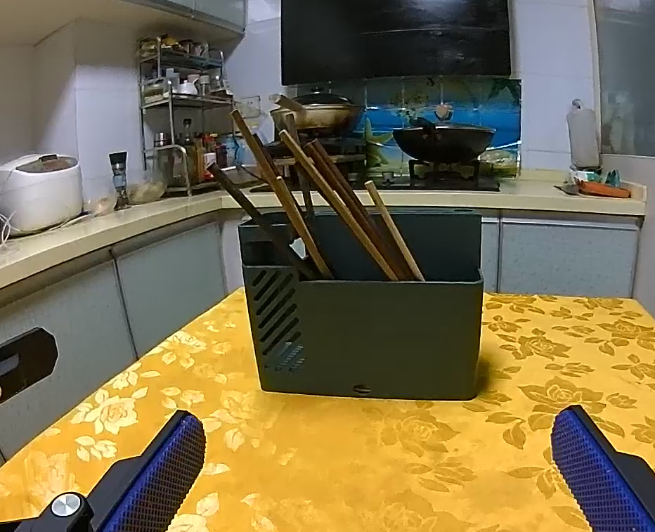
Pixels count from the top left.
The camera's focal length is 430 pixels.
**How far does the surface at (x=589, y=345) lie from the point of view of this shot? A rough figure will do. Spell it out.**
forty-three centimetres

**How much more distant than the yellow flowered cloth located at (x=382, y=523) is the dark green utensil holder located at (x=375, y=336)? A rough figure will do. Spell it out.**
thirteen centimetres

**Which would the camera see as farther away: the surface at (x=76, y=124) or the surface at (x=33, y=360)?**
the surface at (x=76, y=124)

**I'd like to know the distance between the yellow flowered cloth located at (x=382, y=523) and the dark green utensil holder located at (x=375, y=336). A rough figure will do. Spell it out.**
sixteen centimetres

